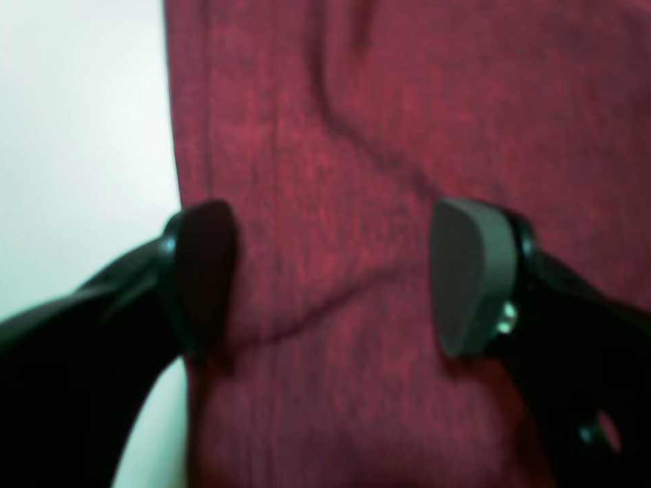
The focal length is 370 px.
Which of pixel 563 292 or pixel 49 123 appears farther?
pixel 49 123

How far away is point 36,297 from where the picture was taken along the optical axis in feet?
0.38

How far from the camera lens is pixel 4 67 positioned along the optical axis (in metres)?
0.12

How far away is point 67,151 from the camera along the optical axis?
114 mm

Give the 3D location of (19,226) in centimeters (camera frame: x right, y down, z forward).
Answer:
(-9.4, -0.5, 11.5)

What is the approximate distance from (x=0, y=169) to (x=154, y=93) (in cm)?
5.4

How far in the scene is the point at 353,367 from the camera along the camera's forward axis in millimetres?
104

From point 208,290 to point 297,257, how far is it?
2.7 cm

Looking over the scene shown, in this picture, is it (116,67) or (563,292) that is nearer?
(563,292)

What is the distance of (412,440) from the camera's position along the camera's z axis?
0.10 metres

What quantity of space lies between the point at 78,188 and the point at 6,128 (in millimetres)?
31

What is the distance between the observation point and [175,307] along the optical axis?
78 millimetres

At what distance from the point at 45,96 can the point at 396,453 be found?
5.88 inches

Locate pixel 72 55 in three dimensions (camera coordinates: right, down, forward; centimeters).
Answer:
(-7.7, -5.8, 11.5)

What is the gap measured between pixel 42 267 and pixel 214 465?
0.08 m

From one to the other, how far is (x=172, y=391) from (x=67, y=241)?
55 mm

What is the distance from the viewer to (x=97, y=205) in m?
0.11

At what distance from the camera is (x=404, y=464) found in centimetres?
10.3

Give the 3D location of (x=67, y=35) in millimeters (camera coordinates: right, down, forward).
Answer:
(-79, -64, 115)

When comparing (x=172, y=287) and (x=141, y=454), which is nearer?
(x=172, y=287)

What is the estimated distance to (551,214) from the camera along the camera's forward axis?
11.9 centimetres
